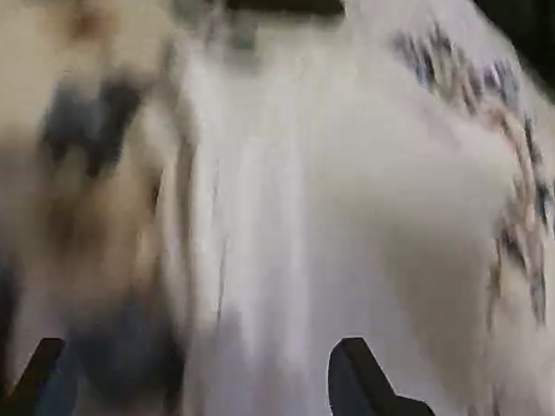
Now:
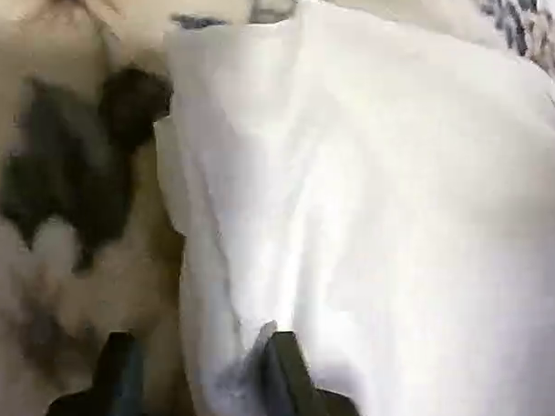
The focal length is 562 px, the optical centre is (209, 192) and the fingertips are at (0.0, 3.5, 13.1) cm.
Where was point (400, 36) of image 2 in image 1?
[319, 78]
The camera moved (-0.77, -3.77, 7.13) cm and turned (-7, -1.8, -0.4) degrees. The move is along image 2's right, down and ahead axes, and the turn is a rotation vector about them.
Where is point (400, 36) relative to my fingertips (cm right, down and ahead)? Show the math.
Same point in image 1: (319, 78)
Lens distortion: too large to triangulate
Depth ≈ 17.0 cm
Right of the camera ≈ 6.2 cm
Down from the camera ≈ -5.1 cm
From the fingertips = (right, down, depth) - fingertips = (6.2, -5.1, 17.0) - (0.0, 3.5, 13.1) = (6.2, -8.6, 3.9) cm
If I closed now, would that point be between the fingertips? no
